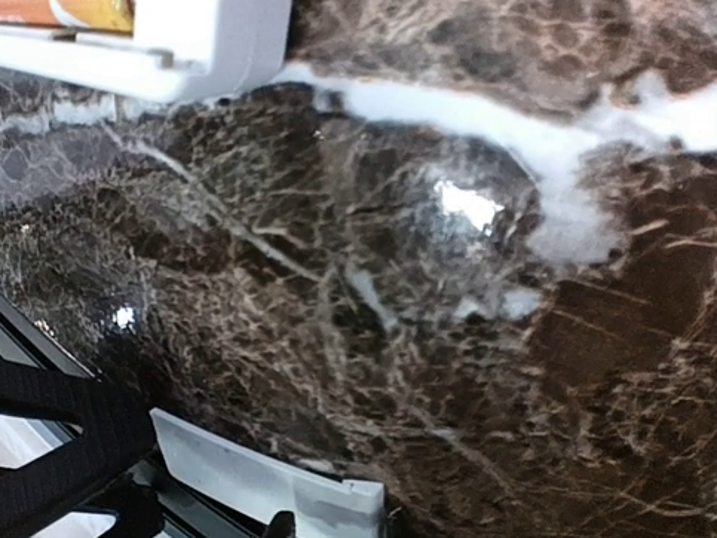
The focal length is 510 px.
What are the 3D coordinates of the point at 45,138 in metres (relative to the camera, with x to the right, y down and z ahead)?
(-0.072, -0.030, 0.100)

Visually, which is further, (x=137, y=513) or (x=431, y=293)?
(x=137, y=513)

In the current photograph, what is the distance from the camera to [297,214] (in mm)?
75

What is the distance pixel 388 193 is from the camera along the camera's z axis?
6.7 centimetres

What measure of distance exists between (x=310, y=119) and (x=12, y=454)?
262 millimetres

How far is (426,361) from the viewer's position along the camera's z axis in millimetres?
75

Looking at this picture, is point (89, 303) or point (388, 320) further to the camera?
point (89, 303)

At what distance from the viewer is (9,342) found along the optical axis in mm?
158

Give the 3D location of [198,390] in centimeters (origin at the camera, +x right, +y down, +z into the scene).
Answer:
(-3.5, 2.7, 10.6)

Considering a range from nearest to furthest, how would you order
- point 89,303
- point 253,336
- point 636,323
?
point 636,323, point 253,336, point 89,303

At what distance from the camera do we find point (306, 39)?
63 mm

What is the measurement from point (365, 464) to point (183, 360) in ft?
0.147

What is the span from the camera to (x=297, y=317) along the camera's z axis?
0.083m

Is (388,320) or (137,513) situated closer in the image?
(388,320)

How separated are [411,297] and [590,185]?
0.096 ft

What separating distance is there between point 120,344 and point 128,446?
1.17 inches

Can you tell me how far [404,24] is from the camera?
0.057 m

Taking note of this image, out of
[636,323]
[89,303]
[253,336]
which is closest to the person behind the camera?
[636,323]

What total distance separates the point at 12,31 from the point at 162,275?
0.055 metres

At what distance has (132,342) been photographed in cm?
11.2

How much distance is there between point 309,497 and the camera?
10.0cm

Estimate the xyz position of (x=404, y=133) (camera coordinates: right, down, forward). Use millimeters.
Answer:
(6, -17, 63)
